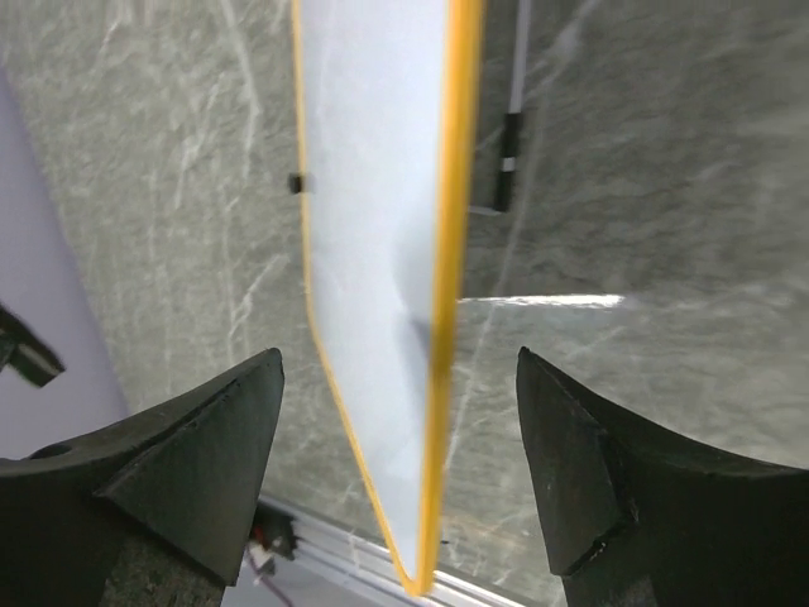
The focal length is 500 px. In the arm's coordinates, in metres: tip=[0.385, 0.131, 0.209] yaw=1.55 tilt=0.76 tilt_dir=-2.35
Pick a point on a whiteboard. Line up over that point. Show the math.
Whiteboard: at (367, 228)
Where the gripper would land: (412, 351)
Gap right in the picture: about -0.050 m
Gap up in the picture: about 0.025 m
Picture right, in the arm's axes = (cos(yaw), sin(yaw)) = (cos(1.55), sin(1.55)) = (0.021, 1.000)
Picture up, in the arm's axes = (-sin(yaw), cos(yaw)) = (-1.000, 0.021)
Move = gap right * picture right + gap up * picture up = -0.050 * (0.021, 1.000) + 0.025 * (-1.000, 0.021) = (-0.026, -0.049) m
Target = tip + move = (0.385, 0.131) + (-0.026, -0.049) = (0.359, 0.082) m
Length of the move = sqrt((-0.026)^2 + (-0.049)^2) = 0.055 m
Lined up before the move (within 0.02 m)? 0.055 >= 0.02, so no
